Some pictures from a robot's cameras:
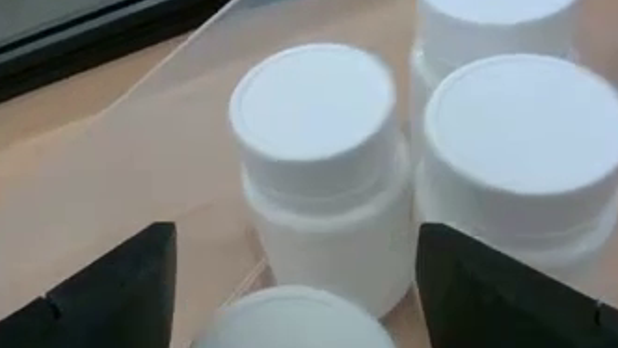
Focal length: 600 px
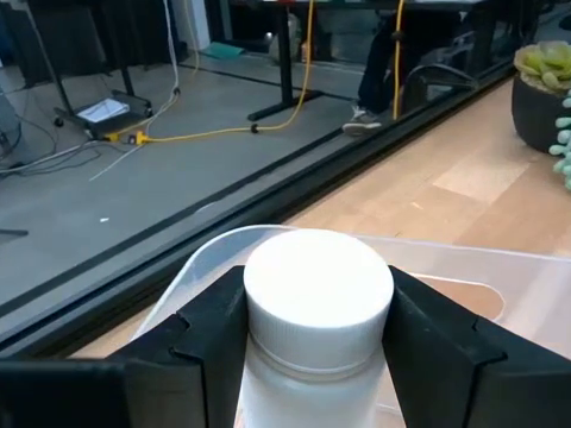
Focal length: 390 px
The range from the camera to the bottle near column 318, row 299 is 8.9 cm.
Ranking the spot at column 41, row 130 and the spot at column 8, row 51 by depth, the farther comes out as the spot at column 8, row 51.
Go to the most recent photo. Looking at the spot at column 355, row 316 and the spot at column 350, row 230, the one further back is the spot at column 350, row 230.
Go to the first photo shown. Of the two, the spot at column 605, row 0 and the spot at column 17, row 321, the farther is the spot at column 605, row 0.
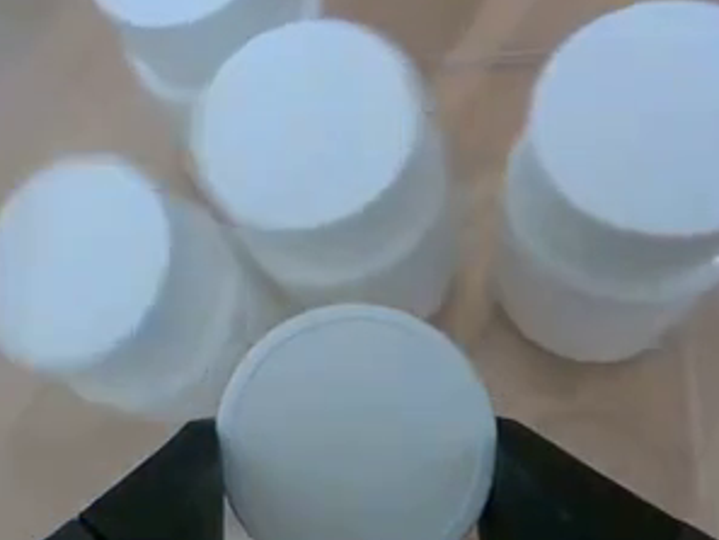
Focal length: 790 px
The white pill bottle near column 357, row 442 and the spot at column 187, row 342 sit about 4.1 cm from each other.
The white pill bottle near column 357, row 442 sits 10.0 cm from the camera.
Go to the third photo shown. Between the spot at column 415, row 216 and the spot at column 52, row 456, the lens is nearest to the spot at column 415, row 216.
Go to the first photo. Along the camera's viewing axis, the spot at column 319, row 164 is 12.0 cm out.
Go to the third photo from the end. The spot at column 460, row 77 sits 13.0 cm from the camera.
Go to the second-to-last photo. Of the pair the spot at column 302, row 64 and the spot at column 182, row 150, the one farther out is the spot at column 302, row 64.
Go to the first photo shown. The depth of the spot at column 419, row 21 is 15.5 cm.
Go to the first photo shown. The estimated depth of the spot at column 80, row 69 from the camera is 26.1 cm.
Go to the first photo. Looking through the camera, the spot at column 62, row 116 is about 24.6 cm away.
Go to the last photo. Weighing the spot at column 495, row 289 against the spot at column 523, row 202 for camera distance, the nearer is the spot at column 523, row 202.
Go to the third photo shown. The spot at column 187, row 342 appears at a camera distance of 12.8 cm.
